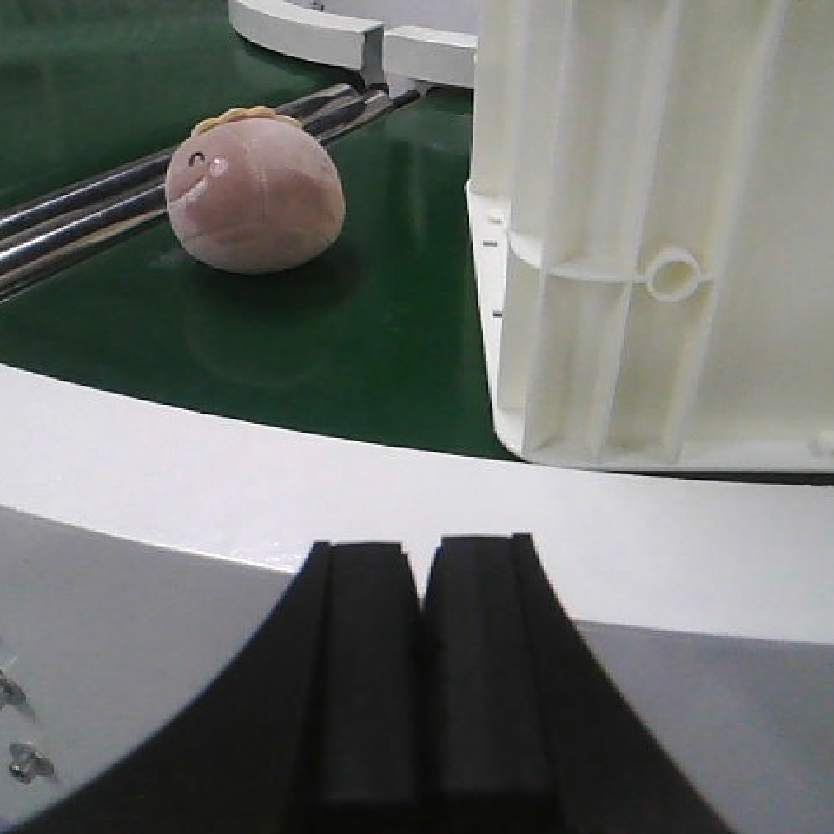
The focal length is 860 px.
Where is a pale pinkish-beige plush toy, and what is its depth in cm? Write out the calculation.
Position in the image: (252, 186)
Edge pixels: (167, 207), (337, 173)
Apparent size = √((337 - 167)² + (207 - 173)²) = 173 px
Real size ≈ 8.6 cm
Distance from the camera = focal length × real size / apparent size = 860 × 8.6 / 173 = 42.8 cm
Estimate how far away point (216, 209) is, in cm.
40.9
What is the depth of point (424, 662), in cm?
8.7
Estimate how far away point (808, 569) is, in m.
0.25
